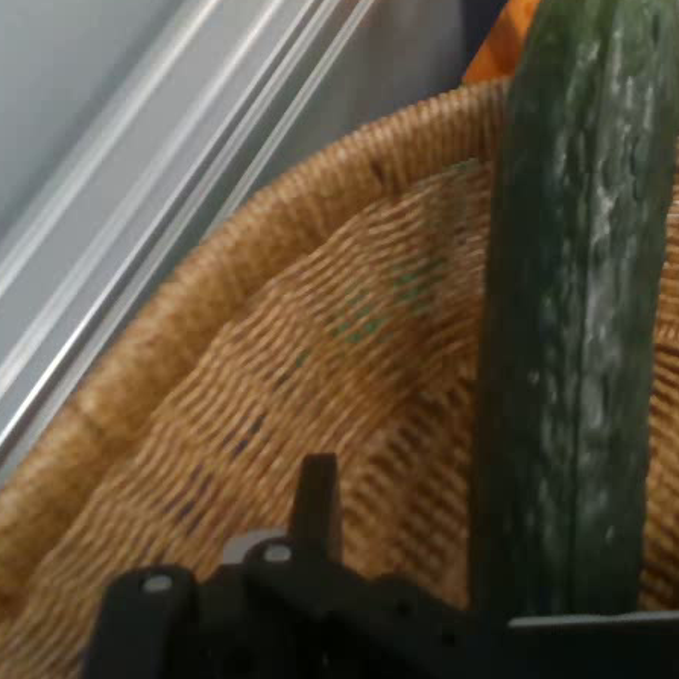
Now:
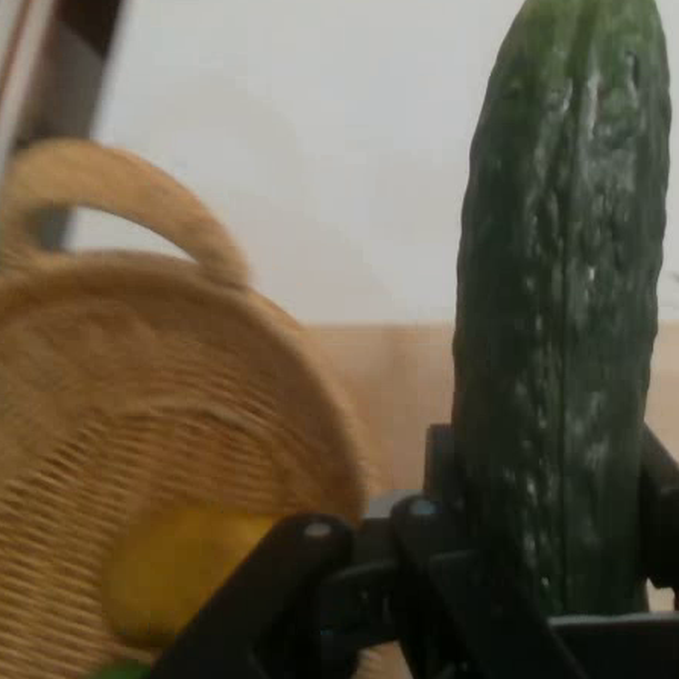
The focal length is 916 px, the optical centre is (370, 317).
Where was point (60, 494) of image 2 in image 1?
hidden
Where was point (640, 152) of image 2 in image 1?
moved
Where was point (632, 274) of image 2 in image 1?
moved
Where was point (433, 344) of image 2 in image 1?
out of view
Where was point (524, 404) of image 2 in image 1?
moved
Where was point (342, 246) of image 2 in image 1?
out of view
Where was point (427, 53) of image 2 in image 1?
out of view
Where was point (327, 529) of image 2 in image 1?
on the gripper
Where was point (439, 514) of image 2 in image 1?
on the gripper
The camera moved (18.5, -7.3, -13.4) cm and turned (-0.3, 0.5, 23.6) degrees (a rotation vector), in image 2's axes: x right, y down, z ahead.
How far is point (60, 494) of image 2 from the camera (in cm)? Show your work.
Same point in image 1: hidden, so can't triangulate
Depth: about 40.3 cm
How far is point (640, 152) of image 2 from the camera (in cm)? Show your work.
Same point in image 1: it moved, so can't triangulate
Depth: about 13.9 cm
